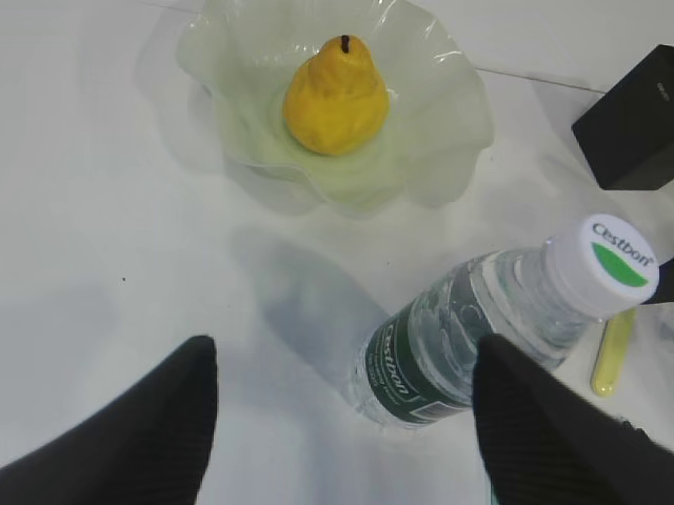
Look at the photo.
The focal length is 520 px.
A string stretched from the scalloped pale-green plate located at (442, 136) to the yellow pear located at (335, 96) would measure 0.11 metres.
A string stretched from point (217, 162) to point (556, 481) would measure 0.30 metres.
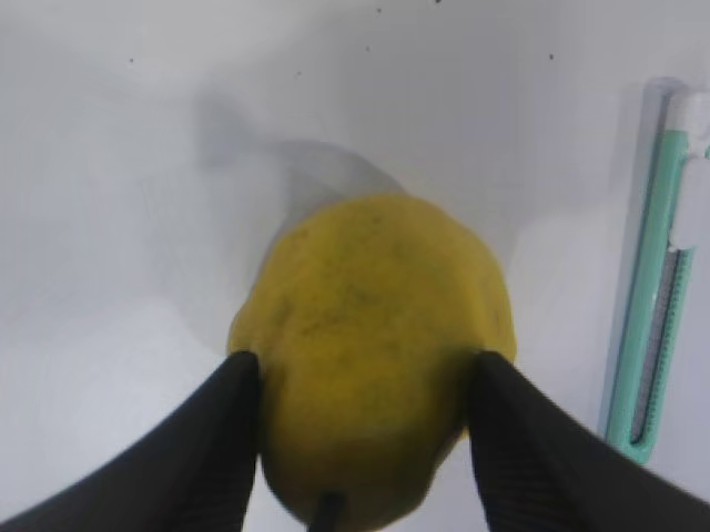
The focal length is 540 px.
A string stretched from the pear located at (377, 355) to point (298, 21) would measure 0.10 metres.
A string stretched from point (541, 264) to point (287, 451) would measure 0.11 metres.
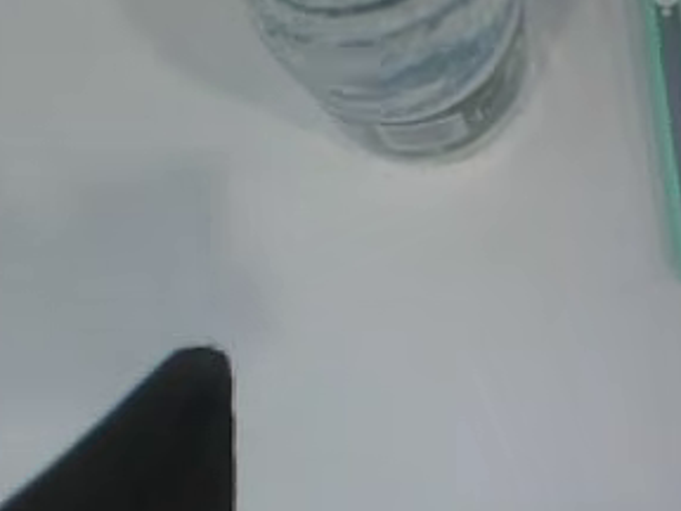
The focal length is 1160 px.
A string stretched from point (448, 393) to point (545, 55) would measure 0.10 metres.
A string stretched from point (315, 445) to point (289, 479) would measure 0.01 metres.
